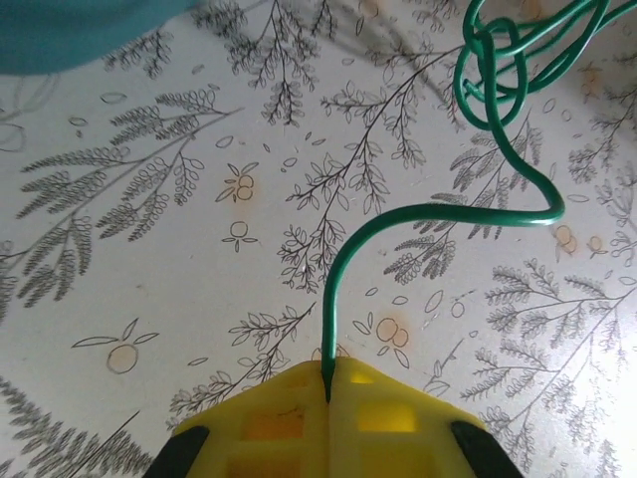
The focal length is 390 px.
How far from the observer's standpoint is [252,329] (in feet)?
0.415

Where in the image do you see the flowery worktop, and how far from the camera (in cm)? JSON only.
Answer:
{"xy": [149, 259], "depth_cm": 12.0}

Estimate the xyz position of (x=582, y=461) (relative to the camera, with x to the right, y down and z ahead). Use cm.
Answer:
(11.0, 9.3, 16.1)

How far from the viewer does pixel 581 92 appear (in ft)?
0.640

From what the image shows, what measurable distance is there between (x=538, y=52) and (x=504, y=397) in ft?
0.522

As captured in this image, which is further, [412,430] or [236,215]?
[236,215]

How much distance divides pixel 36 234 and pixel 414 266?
12.5cm

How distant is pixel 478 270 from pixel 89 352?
141mm

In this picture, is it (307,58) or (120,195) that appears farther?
(307,58)

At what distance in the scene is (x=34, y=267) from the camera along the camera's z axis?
11.0 cm

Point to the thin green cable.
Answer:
(428, 212)

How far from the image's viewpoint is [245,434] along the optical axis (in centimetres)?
6.5

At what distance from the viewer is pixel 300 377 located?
8.2 cm

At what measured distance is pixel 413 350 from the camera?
0.144 m

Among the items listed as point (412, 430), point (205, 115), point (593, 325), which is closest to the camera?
point (412, 430)

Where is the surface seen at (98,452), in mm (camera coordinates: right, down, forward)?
(-63, 60, 108)

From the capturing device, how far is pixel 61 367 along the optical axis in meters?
0.108

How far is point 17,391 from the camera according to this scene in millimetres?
104

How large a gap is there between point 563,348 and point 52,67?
0.218m
